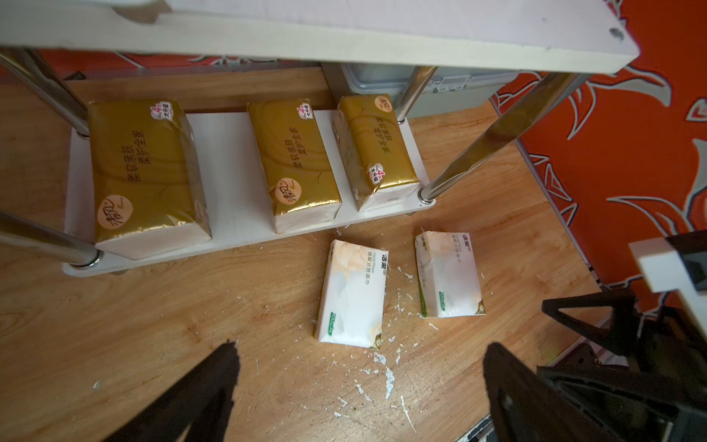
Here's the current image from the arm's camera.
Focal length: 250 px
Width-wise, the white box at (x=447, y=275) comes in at 0.096 m.
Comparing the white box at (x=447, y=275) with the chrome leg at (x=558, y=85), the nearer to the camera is the chrome leg.
